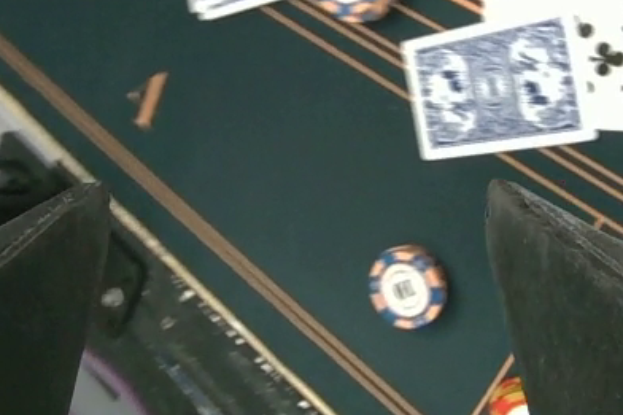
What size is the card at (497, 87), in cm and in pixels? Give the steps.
Physical span ≈ 8.4 cm
Opposite edges: (412, 103), (578, 72)
Span in pixels = √((578 - 412)² + (103 - 72)²) = 169 px
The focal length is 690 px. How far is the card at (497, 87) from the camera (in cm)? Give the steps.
Depth = focal length · physical span / span in pixels = 690 · 8.4 / 169 = 34.3 cm
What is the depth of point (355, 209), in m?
0.391
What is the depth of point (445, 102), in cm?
35.3
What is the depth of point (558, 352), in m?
0.109
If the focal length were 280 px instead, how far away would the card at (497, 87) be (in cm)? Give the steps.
Depth = focal length · physical span / span in pixels = 280 · 8.4 / 169 = 13.9 cm
